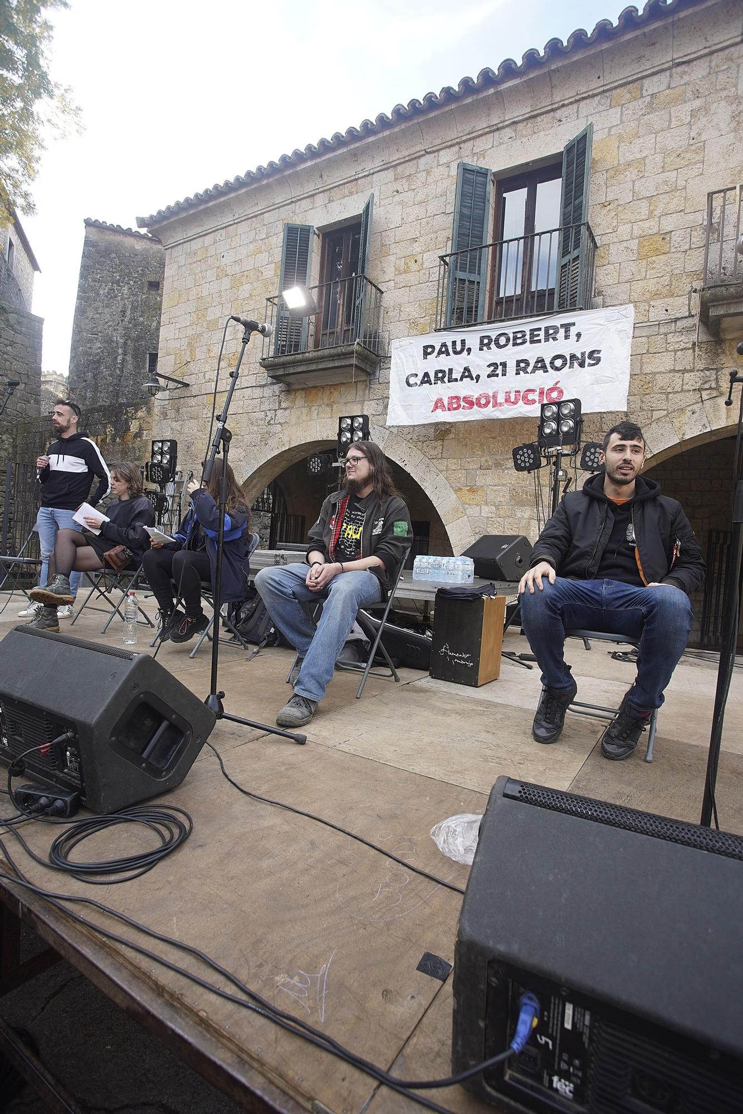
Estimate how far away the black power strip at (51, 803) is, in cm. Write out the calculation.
Opposite edges: (14, 796), (80, 807)
Physical size ≈ 16.4 cm
Apparent size = √((80 − 14)² + (807 − 796)²) = 67 px
Focal length ≈ 560 px
Distance from the camera = focal length × physical size / apparent size = 560 × 16.4 / 67 = 137.1 cm
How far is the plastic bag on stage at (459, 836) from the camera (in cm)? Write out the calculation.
Opposite edges: (429, 833), (478, 833)
Physical size ≈ 11.8 cm
Apparent size = 478 − 429 = 49 px
Distance from the camera = focal length × physical size / apparent size = 560 × 11.8 / 49 = 134.9 cm
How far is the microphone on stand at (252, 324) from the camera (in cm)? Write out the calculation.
Opposite edges: (231, 319), (272, 331)
Physical size ≈ 18.7 cm
Apparent size = √((272 − 231)² + (331 − 319)²) = 43 px
Distance from the camera = focal length × physical size / apparent size = 560 × 18.7 / 43 = 243.5 cm
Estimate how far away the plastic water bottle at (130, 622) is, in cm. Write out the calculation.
Opposite edges: (131, 590), (130, 646)
Physical size ≈ 38.3 cm
Apparent size = √((131 − 130)² + (646 − 590)²) = 56 px
Distance from the camera = focal length × physical size / apparent size = 560 × 38.3 / 56 = 383.0 cm
